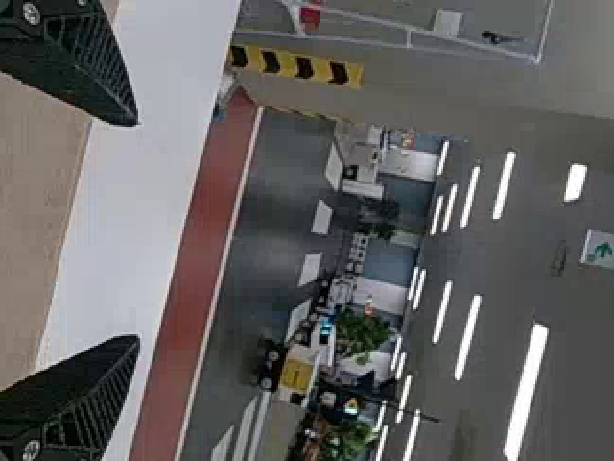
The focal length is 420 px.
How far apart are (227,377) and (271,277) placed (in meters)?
1.261

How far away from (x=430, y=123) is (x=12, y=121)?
99.58 inches

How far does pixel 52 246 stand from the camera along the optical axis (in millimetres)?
366

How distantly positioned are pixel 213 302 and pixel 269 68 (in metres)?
1.785

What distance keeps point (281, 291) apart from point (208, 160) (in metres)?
3.249

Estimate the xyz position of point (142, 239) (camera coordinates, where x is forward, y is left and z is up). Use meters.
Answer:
(0.516, 0.204, -0.011)

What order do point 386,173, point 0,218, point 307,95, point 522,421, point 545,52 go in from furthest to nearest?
point 386,173, point 522,421, point 307,95, point 545,52, point 0,218

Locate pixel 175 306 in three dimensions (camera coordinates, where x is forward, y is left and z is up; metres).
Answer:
(2.552, 0.809, -0.466)

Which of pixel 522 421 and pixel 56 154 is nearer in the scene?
pixel 56 154

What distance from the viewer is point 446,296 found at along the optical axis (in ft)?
27.864

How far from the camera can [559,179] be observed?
4258 millimetres

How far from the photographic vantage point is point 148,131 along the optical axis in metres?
0.475

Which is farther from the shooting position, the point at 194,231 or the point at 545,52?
the point at 194,231

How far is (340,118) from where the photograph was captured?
2878 mm

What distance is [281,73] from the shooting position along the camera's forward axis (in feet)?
7.434

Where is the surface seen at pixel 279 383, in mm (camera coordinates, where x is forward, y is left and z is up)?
(5461, 368, -2002)

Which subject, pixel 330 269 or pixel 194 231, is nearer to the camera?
pixel 194 231

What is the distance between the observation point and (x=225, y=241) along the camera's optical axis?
313.6 centimetres

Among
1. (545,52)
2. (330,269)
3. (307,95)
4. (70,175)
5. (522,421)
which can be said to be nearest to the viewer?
(70,175)

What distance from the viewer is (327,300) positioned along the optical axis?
974.0cm

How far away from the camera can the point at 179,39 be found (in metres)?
0.491

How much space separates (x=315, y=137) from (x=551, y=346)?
11.641ft

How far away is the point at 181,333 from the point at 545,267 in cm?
344.8
